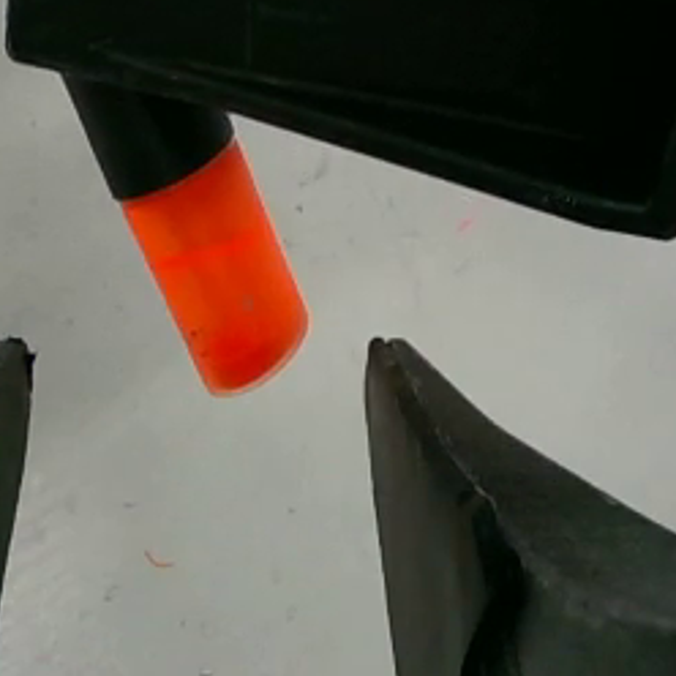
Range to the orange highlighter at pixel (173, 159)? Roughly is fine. Roughly 0.14 metres from the viewpoint.
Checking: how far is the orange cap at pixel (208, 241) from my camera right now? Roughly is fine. I'd estimate 0.14 metres.
